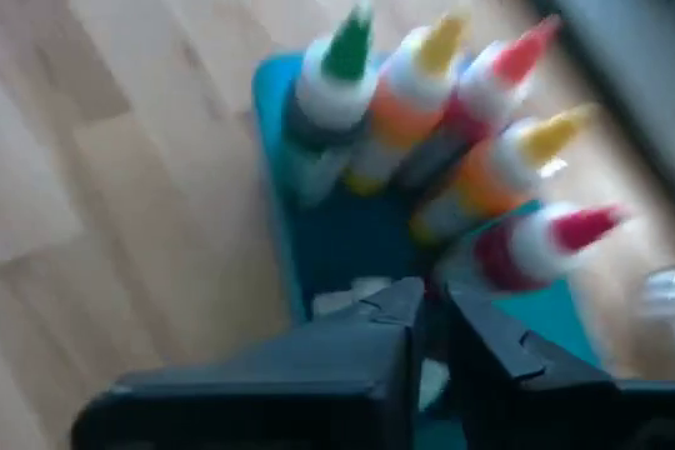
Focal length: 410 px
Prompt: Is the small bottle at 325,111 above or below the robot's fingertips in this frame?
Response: above

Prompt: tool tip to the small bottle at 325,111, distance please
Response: 0.082 meters

